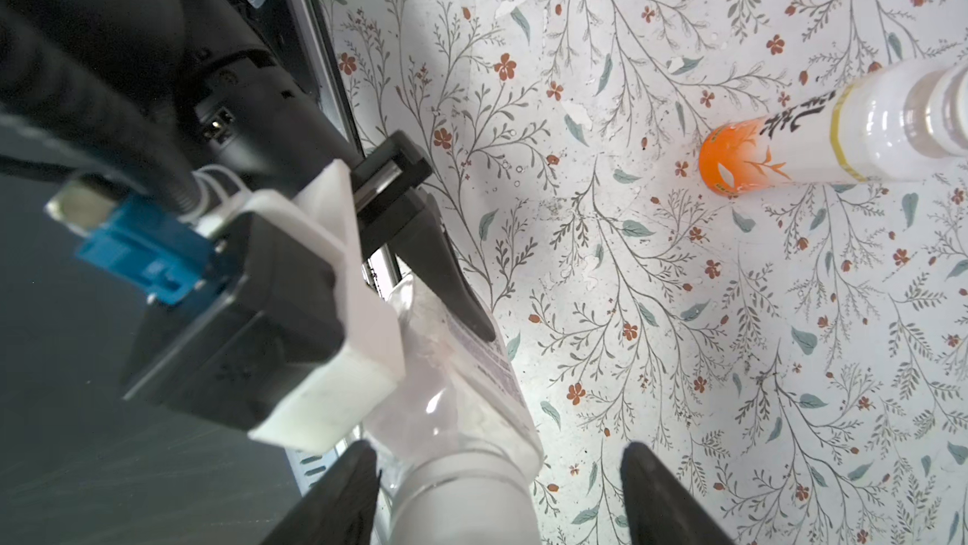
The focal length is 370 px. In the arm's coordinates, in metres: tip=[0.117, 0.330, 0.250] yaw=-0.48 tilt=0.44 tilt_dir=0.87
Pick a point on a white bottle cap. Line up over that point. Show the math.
White bottle cap: pixel (466, 533)
Where the gripper would land: (501, 466)
Offset right in the image ≈ -0.009 m
Offset up in the image ≈ -0.008 m
Image right, in the arm's axes = (cos(yaw), sin(yaw)) = (cos(-0.48), sin(-0.48)) = (0.887, -0.462)
Image up, in the arm's axes = (-sin(yaw), cos(yaw)) = (0.462, 0.887)
Move = offset right × image right + offset up × image up = -0.009 × (0.887, -0.462) + (-0.008) × (0.462, 0.887) = (-0.012, -0.003) m
Goal = tip + move = (0.117, 0.330) + (-0.012, -0.003) = (0.105, 0.327) m
Distance to move = √((-0.012)² + (-0.003)²) = 0.012 m
Lined up already (within 0.02 m)? 0.012 < 0.02, so yes
